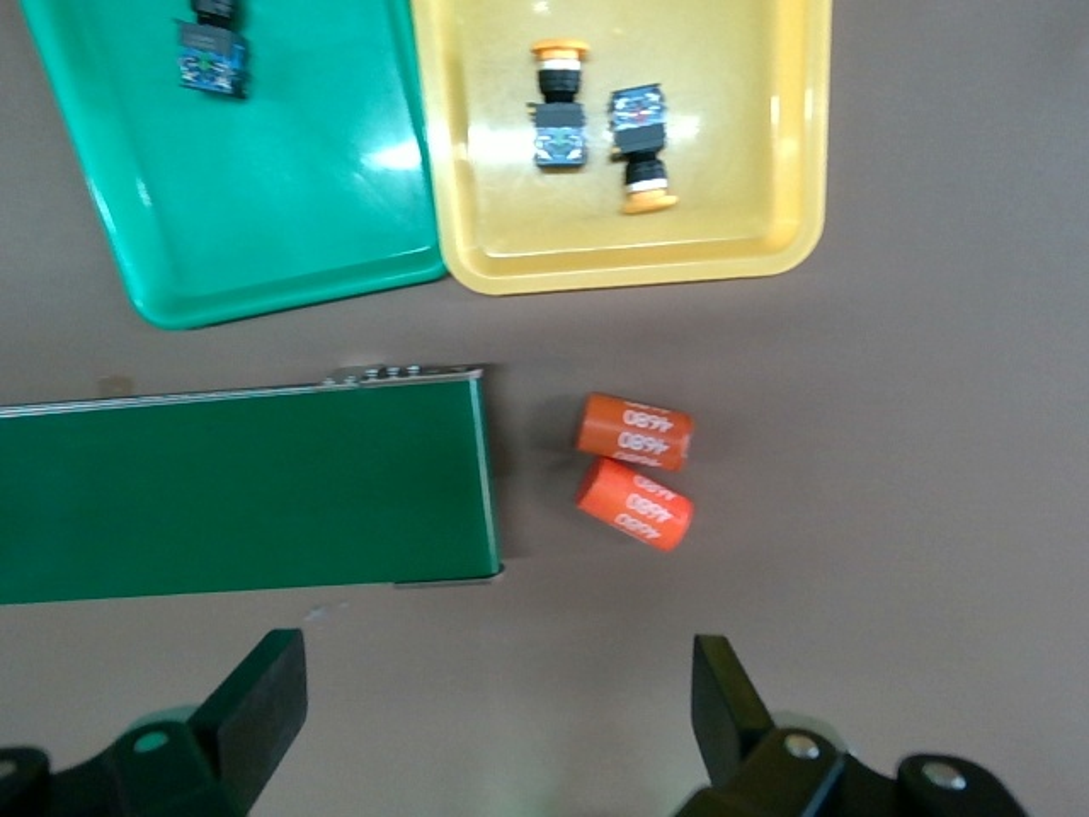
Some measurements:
Would tapping the yellow tray near (739, 67) from the right move it closer to the middle of the image? -> yes
With pixel columns counted from the left edge, is the yellow tray near (739, 67)'s column minus the centre column negative or positive? -> positive
